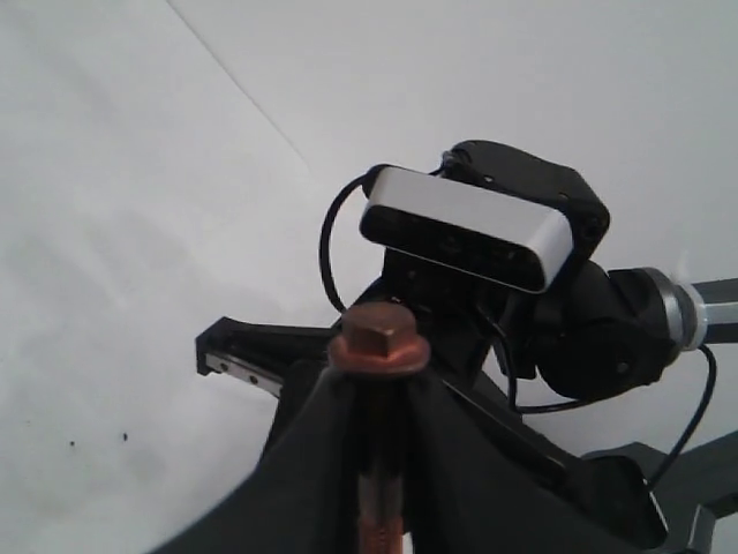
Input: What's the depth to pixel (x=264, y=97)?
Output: About 0.759 m from the camera.
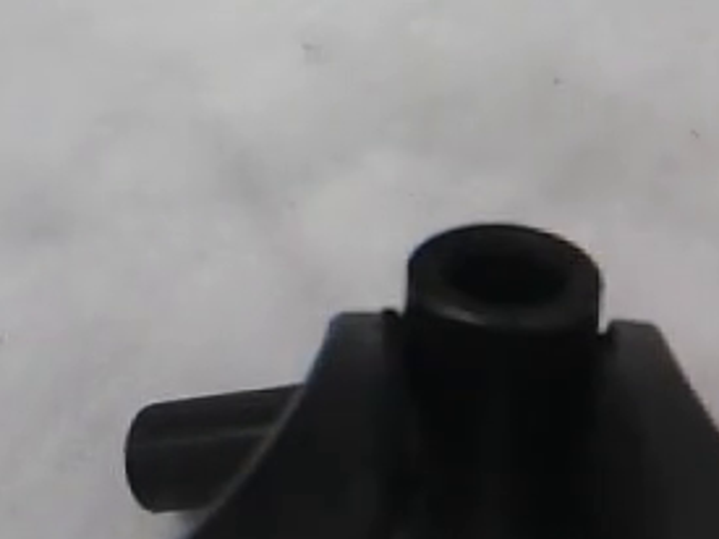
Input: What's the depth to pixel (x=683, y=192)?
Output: About 0.226 m from the camera.
